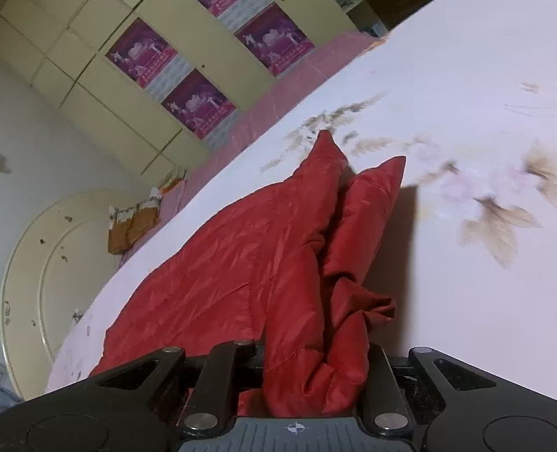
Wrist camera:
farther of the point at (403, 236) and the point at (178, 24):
the point at (178, 24)
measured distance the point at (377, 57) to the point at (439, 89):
201 mm
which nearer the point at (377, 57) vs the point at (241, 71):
the point at (377, 57)
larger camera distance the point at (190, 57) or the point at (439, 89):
the point at (190, 57)
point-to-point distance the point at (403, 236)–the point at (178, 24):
2362 mm
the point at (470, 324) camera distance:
147 mm
